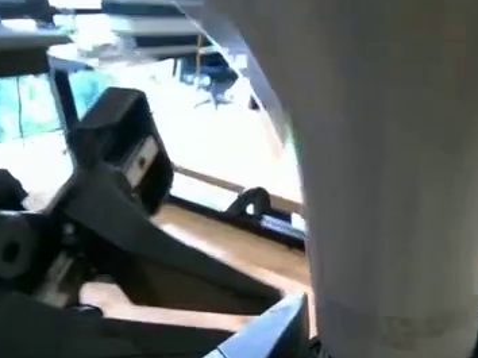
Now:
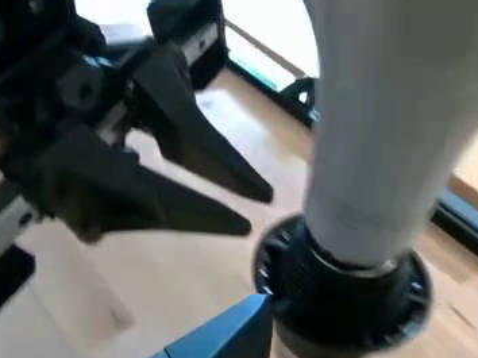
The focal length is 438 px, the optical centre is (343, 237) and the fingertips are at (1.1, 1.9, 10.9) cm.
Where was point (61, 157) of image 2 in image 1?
out of view
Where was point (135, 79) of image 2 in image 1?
[73, 218]
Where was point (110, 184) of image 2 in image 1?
[70, 356]
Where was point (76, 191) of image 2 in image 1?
out of view
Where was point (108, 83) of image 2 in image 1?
[40, 233]
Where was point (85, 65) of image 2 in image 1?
[4, 221]
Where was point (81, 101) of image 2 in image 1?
[8, 266]
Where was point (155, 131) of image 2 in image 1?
[114, 276]
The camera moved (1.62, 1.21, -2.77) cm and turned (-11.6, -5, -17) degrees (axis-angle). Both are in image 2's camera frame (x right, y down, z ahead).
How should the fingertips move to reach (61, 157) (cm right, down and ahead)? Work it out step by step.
Same point in image 1: out of view, so can't triangulate
Depth ≈ 16.3 cm
Right of the camera = (x − centre x) × depth / focal length = (61 − 343) × 16.3 / 438 = -10.5 cm
Down from the camera = (y − centre y) × depth / focal length = (157 − 237) × 16.3 / 438 = -3.0 cm
Offset = (right, down, depth) − fingertips = (-10.5, -3.0, 16.3) − (1.1, 1.9, 10.9) = (-11.6, -4.9, 5.4) cm
Between the fingers? no
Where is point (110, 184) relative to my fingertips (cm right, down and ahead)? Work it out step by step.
Same point in image 1: (70, 356)
Lens distortion: small
With the camera's turn undone = (70, 356) rotated by (11.6, 5, 17) degrees = (115, 189)
Parallax in x = 115 − 110 = 5 px, too small to triangulate
Depth ≈ 16.9 cm
Right of the camera = (x − centre x) × depth / focal length = (110 − 343) × 16.9 / 438 = -9.0 cm
Down from the camera = (y − centre y) × depth / focal length = (184 − 237) × 16.9 / 438 = -2.0 cm
Offset = (right, down, depth) − fingertips = (-9.0, -2.0, 16.9) − (1.1, 1.9, 10.9) = (-10.1, -3.9, 6.0) cm
Between the fingers? no
